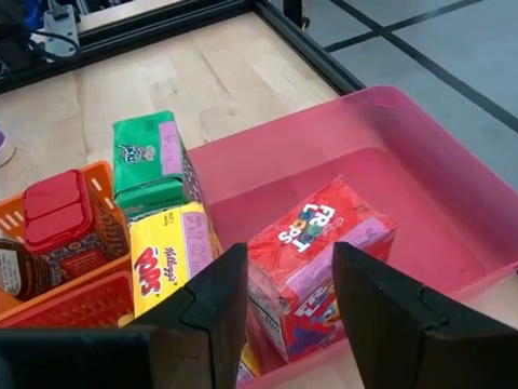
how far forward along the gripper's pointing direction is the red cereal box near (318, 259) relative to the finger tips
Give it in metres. 0.038m
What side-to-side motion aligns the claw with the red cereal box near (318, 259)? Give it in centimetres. right 1.7cm
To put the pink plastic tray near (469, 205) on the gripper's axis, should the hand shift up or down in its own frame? down
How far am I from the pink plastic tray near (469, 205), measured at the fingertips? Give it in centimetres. 22.6cm
